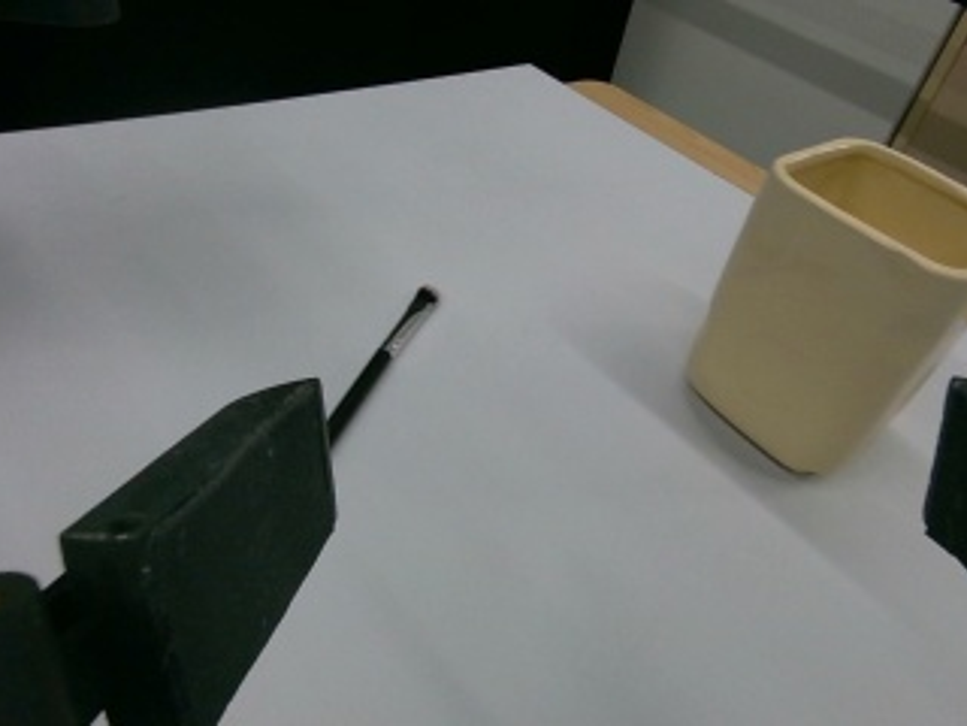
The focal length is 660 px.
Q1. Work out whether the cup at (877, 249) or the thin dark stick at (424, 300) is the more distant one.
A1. The thin dark stick

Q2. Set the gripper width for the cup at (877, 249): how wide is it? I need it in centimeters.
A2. 8.3 cm

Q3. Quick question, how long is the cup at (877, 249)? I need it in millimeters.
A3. 129 mm

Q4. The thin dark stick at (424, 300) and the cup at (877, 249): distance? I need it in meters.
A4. 0.194 m

